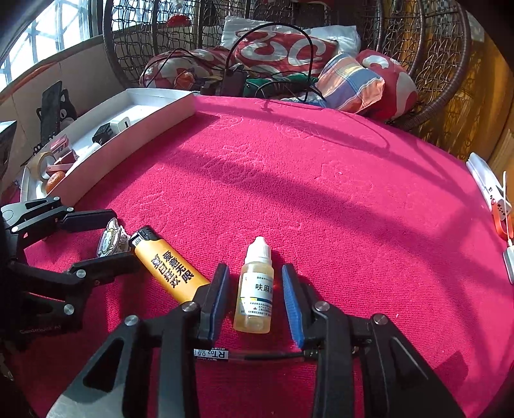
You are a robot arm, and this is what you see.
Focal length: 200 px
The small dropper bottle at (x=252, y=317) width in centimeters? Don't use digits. two centimetres
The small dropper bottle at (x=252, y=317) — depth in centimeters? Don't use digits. nine centimetres
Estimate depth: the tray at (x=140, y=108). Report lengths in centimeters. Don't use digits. thirty-two centimetres
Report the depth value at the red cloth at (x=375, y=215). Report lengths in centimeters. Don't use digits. sixteen centimetres
